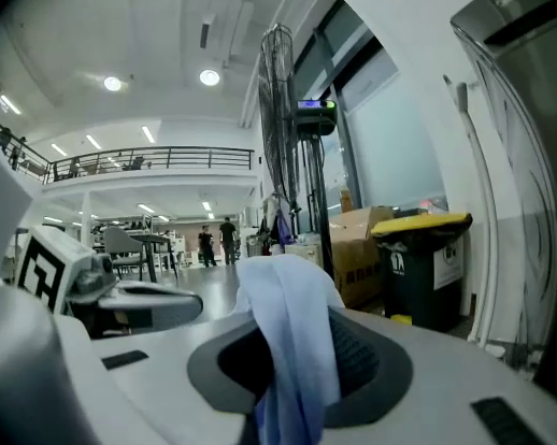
point (330, 187) observed depth - 7.1ft
farthest of point (190, 163) and point (409, 102) - point (190, 163)
camera-to-point (446, 225) distance - 1.5ft
further back: point (185, 159) or point (269, 244) - point (185, 159)
point (251, 113) depth - 17.3ft
measured distance point (251, 113) to point (330, 187) - 16.3ft
